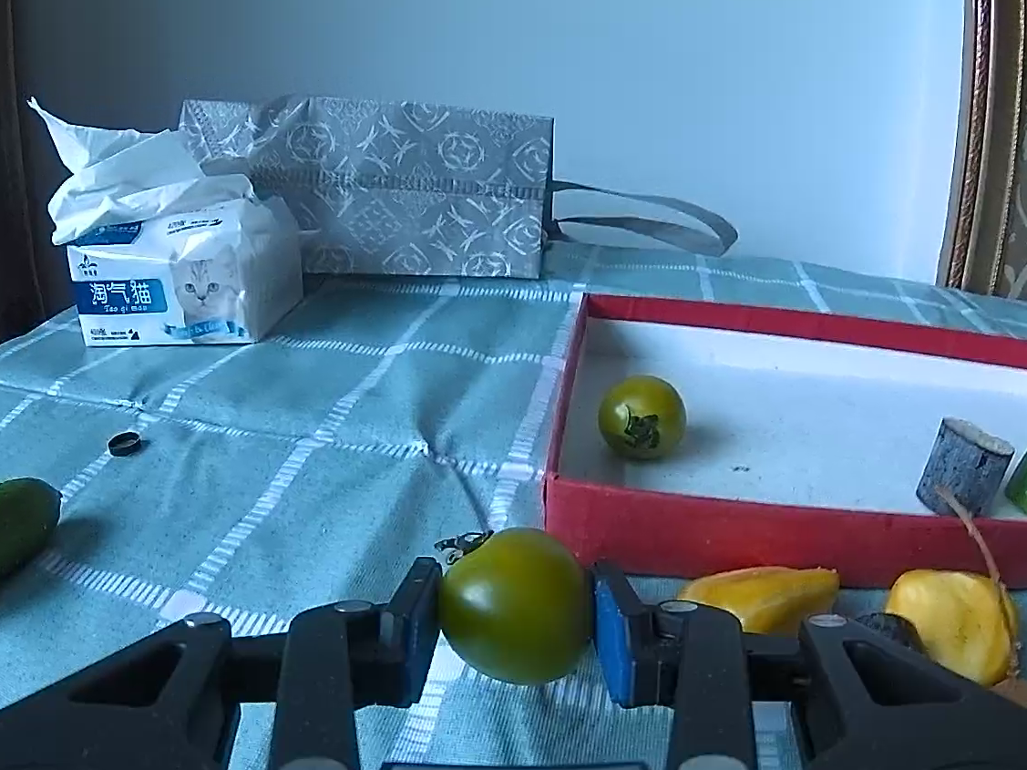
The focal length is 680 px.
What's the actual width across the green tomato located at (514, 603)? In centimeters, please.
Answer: The green tomato located at (514, 603): about 3.1 centimeters.
